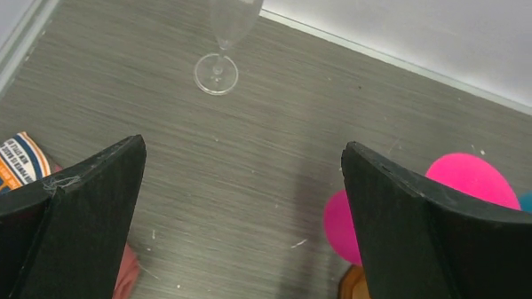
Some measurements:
Tell me how far the end effector's fingertips are from the flute at <230, 7>.
22.1 cm
